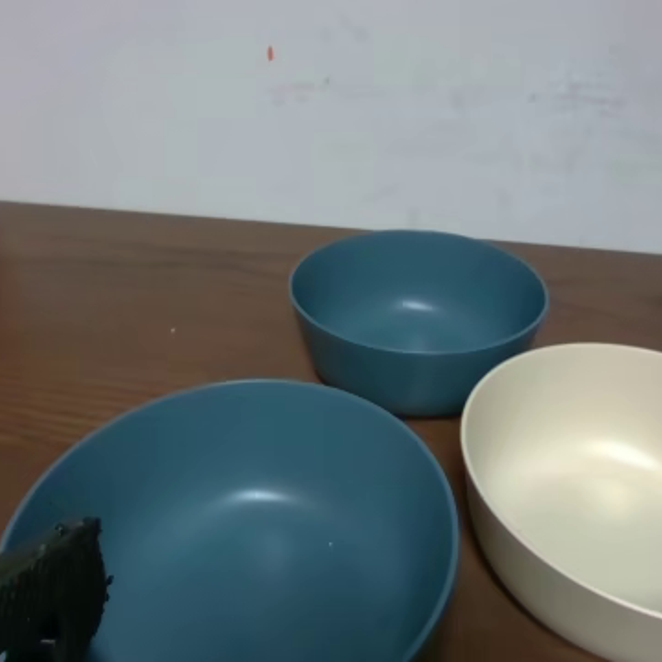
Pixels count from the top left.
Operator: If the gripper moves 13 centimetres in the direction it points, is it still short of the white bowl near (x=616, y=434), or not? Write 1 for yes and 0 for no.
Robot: 1
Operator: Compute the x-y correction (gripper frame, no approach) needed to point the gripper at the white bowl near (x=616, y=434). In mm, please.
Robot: Shift 137 millimetres right and 130 millimetres down.
